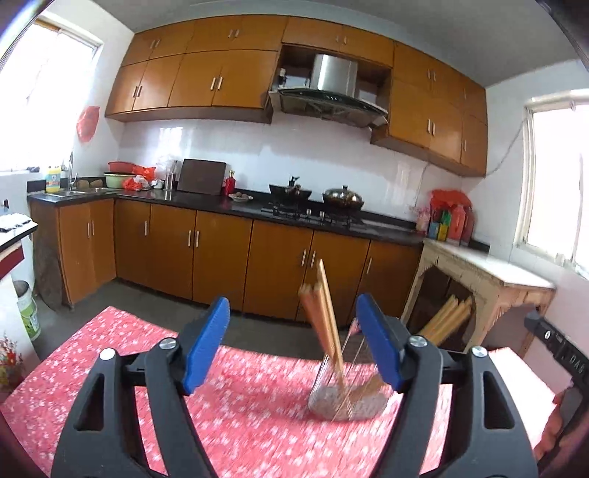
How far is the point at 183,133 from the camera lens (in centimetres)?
175.8

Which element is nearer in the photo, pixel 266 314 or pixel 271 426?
pixel 271 426

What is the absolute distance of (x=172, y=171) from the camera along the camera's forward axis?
176.0cm

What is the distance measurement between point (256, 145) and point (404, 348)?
6.392ft

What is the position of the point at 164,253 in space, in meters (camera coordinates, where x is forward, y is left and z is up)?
(1.407, 0.907, -0.102)

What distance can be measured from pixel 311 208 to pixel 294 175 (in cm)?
36.4

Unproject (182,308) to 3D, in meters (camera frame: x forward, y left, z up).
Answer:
(1.462, 0.813, -0.509)

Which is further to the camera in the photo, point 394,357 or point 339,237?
point 339,237

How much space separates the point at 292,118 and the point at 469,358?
1999 millimetres

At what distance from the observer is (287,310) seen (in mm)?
1517

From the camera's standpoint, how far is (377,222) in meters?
1.913

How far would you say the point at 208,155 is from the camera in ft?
5.935

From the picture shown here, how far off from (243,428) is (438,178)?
2.361 metres

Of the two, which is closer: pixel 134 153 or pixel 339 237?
pixel 339 237

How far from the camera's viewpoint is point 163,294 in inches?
61.30

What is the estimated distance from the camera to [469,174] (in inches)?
64.86

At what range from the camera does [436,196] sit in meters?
1.803
